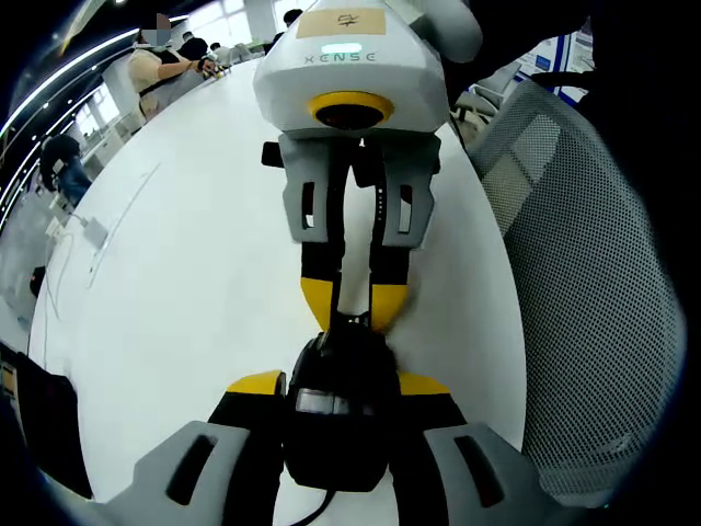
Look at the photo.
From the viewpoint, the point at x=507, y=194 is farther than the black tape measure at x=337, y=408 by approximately 6.2 inches.
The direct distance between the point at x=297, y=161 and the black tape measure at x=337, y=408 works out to 4.8 inches.
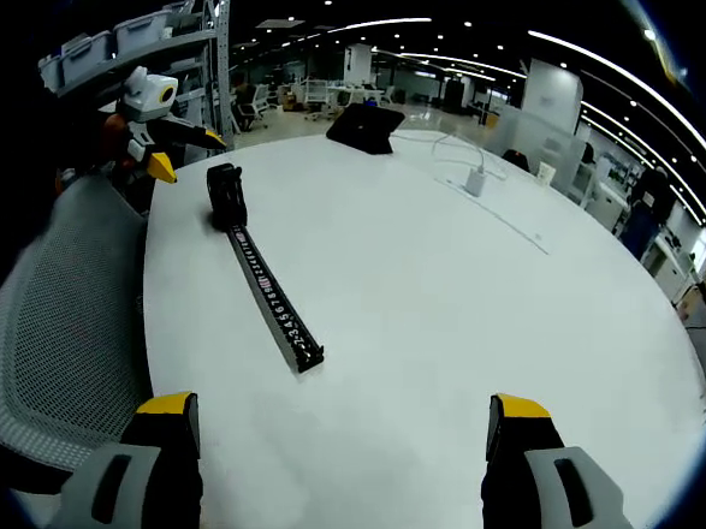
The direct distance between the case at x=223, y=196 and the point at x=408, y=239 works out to 10.2 inches.
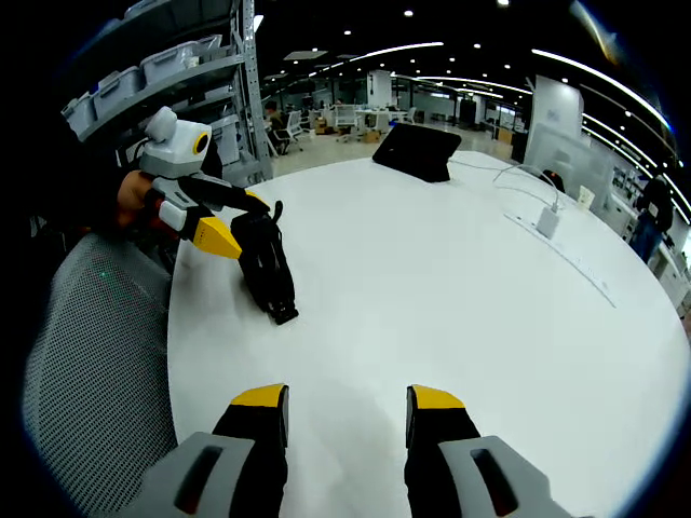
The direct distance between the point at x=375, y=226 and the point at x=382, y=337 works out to 7.1 inches.
